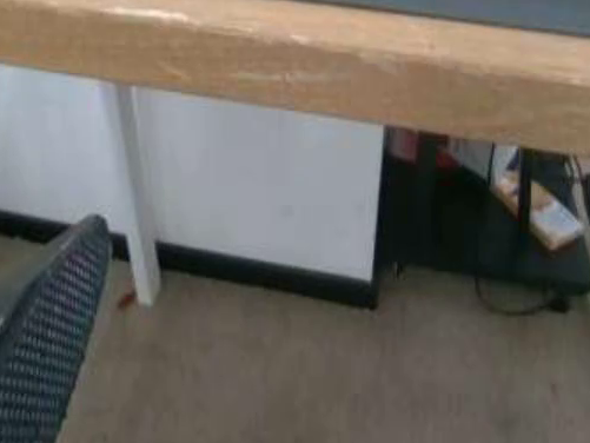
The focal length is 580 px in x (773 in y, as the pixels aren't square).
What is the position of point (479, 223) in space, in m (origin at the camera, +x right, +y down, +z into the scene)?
(0.384, 0.002, 1.199)

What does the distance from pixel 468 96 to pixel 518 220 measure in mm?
1079

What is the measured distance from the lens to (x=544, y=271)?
44.13 inches

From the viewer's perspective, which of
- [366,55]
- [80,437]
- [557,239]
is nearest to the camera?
[366,55]

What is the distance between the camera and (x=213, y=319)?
1095 mm

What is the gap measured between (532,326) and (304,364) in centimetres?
44.8

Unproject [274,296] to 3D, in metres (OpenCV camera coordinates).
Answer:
(-0.039, 0.109, 1.135)

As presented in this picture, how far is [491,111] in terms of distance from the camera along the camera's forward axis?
0.194m

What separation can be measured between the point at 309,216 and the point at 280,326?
166 millimetres

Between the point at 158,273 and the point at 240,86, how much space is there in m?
0.955

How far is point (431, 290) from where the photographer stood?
1162mm

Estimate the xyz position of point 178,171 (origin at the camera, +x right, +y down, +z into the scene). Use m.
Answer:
(-0.217, -0.070, 1.067)

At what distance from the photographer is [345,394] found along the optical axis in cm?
100.7

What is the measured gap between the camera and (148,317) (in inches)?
42.76

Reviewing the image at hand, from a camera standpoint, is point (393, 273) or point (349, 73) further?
point (393, 273)

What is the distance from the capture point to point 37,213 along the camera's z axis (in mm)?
1164

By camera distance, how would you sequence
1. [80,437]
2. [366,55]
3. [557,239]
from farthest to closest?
[557,239] > [80,437] > [366,55]

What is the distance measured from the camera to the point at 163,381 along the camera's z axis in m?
1.006

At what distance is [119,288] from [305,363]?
1.263 feet

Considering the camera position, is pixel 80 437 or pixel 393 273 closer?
pixel 80 437

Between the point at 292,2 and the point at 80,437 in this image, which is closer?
the point at 292,2

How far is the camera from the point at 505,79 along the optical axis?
188 mm

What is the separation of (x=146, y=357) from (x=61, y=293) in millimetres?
976
